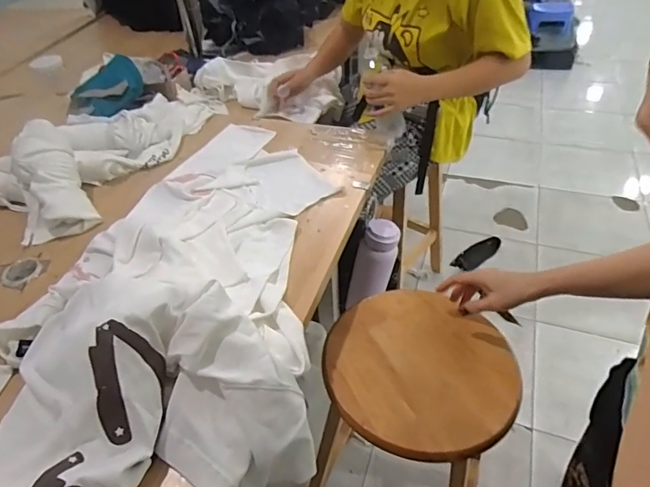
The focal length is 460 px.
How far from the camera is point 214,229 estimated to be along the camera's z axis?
2.565ft

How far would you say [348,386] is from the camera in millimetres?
679

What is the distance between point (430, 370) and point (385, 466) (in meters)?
0.681

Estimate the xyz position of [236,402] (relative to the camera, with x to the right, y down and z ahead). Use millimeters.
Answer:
(-103, 185, 523)

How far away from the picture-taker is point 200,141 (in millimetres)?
1092

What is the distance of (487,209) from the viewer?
2016mm

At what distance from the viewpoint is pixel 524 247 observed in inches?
72.50

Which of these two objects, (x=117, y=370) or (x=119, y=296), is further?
(x=119, y=296)

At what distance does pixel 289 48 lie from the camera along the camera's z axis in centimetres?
151.7

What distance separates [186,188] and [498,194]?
5.222 feet

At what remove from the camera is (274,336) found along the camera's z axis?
23.58 inches

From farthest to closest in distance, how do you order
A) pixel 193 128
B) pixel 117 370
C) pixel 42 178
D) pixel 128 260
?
1. pixel 193 128
2. pixel 42 178
3. pixel 128 260
4. pixel 117 370

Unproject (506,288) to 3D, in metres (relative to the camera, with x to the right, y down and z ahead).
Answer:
(0.251, 0.063, 0.665)

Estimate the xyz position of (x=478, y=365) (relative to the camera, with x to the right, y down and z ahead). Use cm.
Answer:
(22.3, 17.8, 69.4)

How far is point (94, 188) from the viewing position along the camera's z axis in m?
0.895

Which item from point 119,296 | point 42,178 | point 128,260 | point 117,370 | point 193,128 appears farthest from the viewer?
point 193,128

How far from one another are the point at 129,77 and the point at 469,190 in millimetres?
1527

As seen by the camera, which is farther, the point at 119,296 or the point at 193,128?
the point at 193,128

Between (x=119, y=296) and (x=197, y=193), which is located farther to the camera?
(x=197, y=193)

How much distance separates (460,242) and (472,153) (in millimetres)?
686

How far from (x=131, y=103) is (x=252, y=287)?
66.6cm

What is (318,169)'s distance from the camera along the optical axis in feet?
2.999

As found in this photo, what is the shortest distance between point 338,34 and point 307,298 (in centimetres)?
87.0
